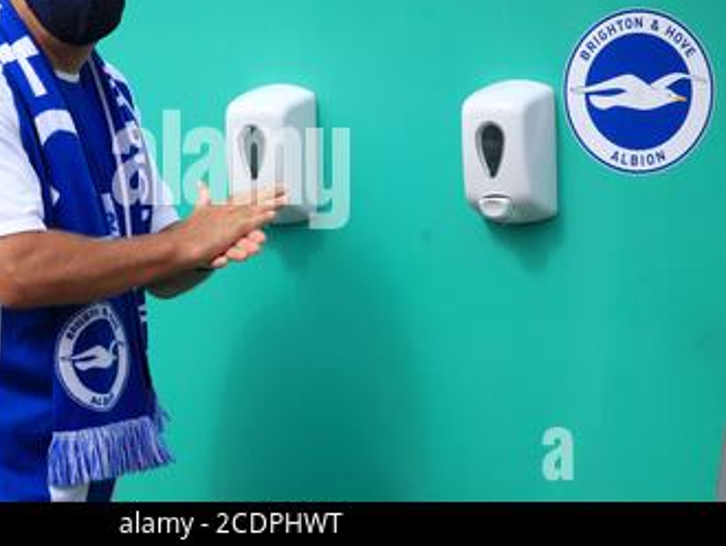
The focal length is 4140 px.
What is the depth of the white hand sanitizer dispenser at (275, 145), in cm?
888.3
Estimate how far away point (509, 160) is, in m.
8.45
